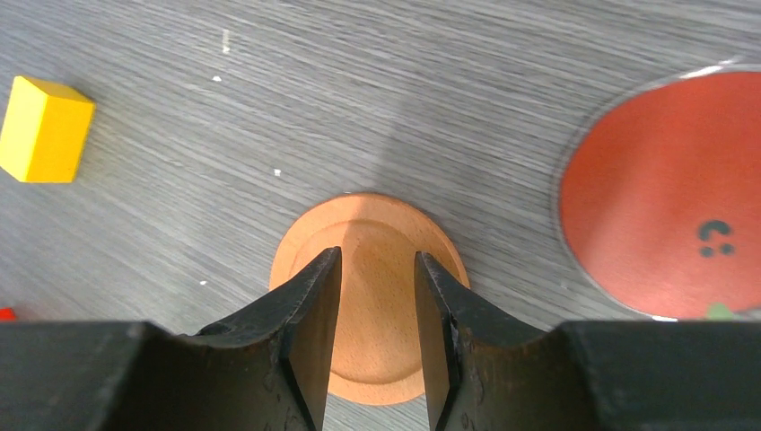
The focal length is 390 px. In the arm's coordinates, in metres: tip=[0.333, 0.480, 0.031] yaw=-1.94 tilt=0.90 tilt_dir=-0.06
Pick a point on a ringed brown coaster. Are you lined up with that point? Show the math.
Ringed brown coaster: pixel (365, 222)
Going straight down, the gripper lands at: (384, 256)
Offset right in the image ≈ -0.009 m
Offset up in the image ≈ 0.015 m
Image right, in the arm's axes = (cos(yaw), sin(yaw)) = (cos(-1.94), sin(-1.94)) = (-0.361, -0.933)
Image up, in the arm's axes = (-sin(yaw), cos(yaw)) = (0.933, -0.361)
Move = offset right * image right + offset up * image up = -0.009 * (-0.361, -0.933) + 0.015 * (0.933, -0.361) = (0.017, 0.003) m
Target = tip + move = (0.333, 0.480) + (0.017, 0.003) = (0.350, 0.483) m
Distance to move = sqrt(0.017^2 + 0.003^2) = 0.017 m
Lined up (within 0.02 m)? 0.017 < 0.02, so yes
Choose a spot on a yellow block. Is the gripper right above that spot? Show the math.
Yellow block: pixel (48, 114)
Going straight down, the gripper lands at: (384, 256)
Offset right in the image ≈ -0.175 m
Offset up in the image ≈ 0.066 m
Image right, in the arm's axes = (cos(yaw), sin(yaw)) = (cos(-1.94), sin(-1.94)) = (-0.361, -0.933)
Image up, in the arm's axes = (-sin(yaw), cos(yaw)) = (0.933, -0.361)
Move = offset right * image right + offset up * image up = -0.175 * (-0.361, -0.933) + 0.066 * (0.933, -0.361) = (0.125, 0.139) m
Target = tip + move = (0.333, 0.480) + (0.125, 0.139) = (0.458, 0.619) m
Distance to move = sqrt(0.125^2 + 0.139^2) = 0.187 m
Lined up (within 0.02 m)? 0.187 >= 0.02, so no
